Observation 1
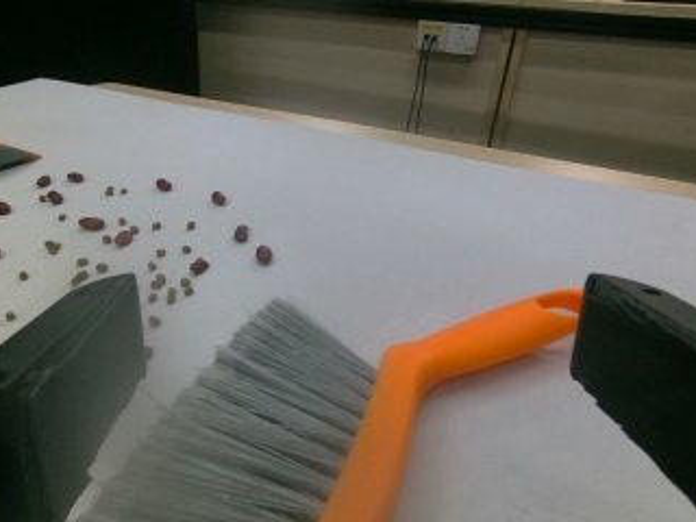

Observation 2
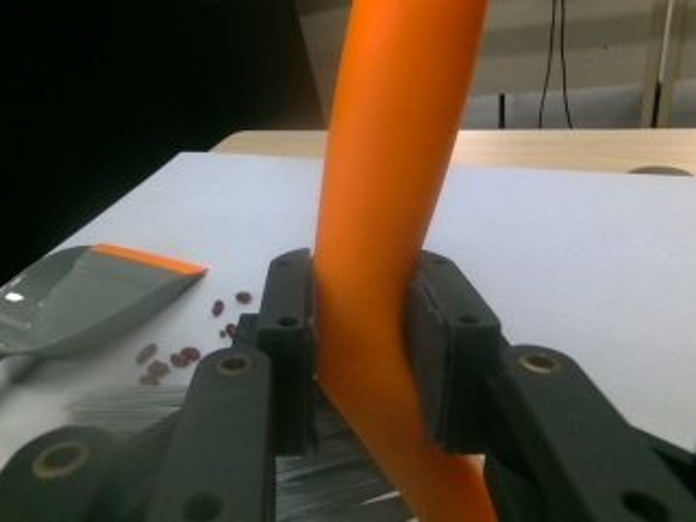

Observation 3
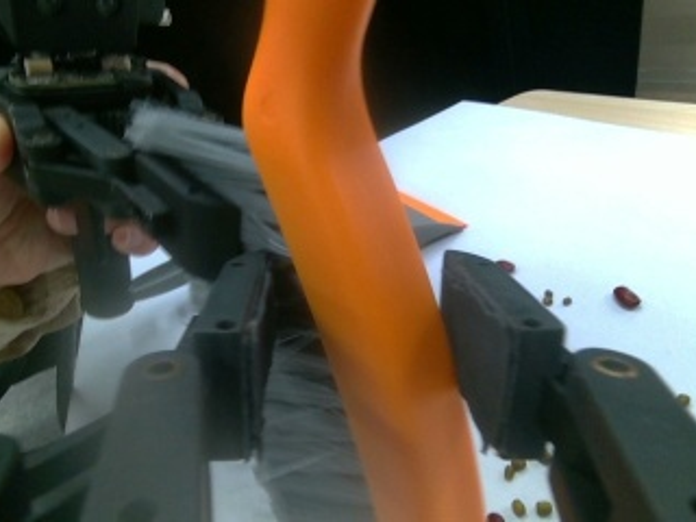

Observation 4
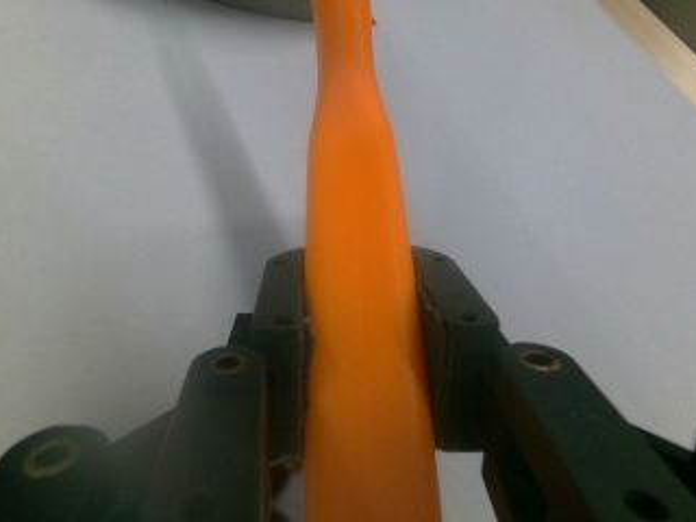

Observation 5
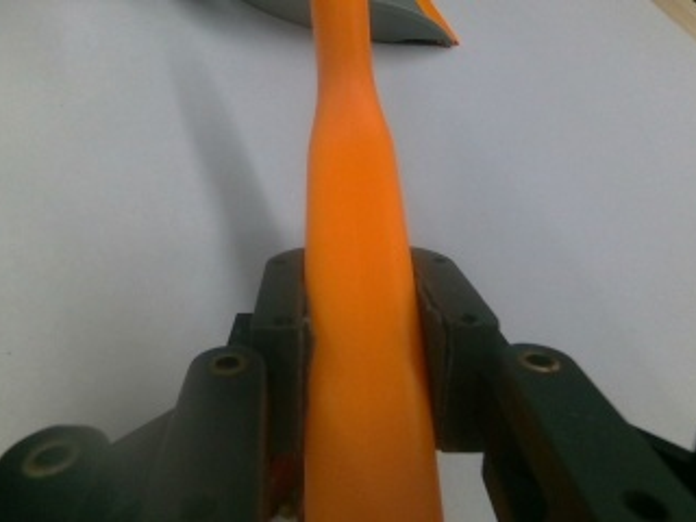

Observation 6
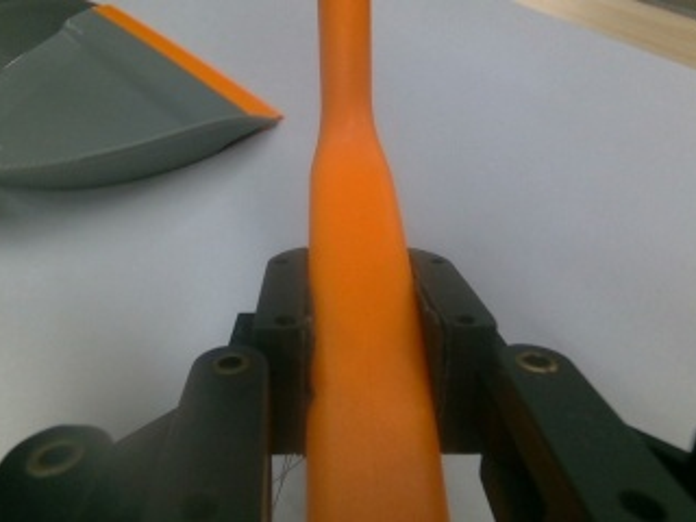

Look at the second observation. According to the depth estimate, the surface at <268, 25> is 121.1 cm from the camera.
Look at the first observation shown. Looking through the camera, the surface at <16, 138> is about 40.3 cm away.
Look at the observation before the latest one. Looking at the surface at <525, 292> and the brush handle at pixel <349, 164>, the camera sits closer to the brush handle at pixel <349, 164>.
